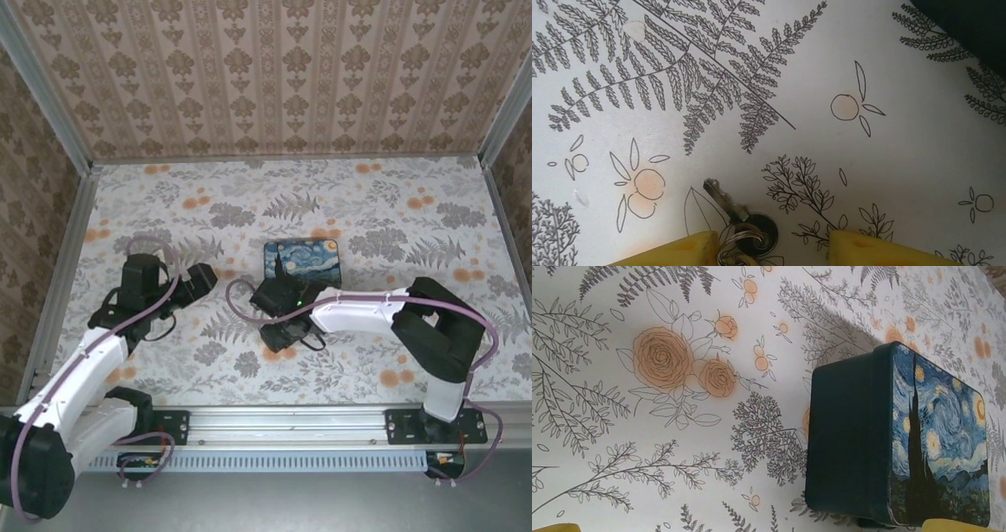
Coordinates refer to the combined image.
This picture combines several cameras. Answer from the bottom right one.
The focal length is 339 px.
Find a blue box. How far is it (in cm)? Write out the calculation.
Position in the image: (897, 438)
Edge pixels: (897, 342), (897, 525)
Size in pixels = 525 - 342 = 183 px
Real size ~ 12.6 cm
Distance from the camera = focal length * real size / size in pixels = 339 * 12.6 / 183 = 23.3 cm
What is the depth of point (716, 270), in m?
0.24
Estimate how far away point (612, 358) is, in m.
0.19
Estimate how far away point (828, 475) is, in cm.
25.4
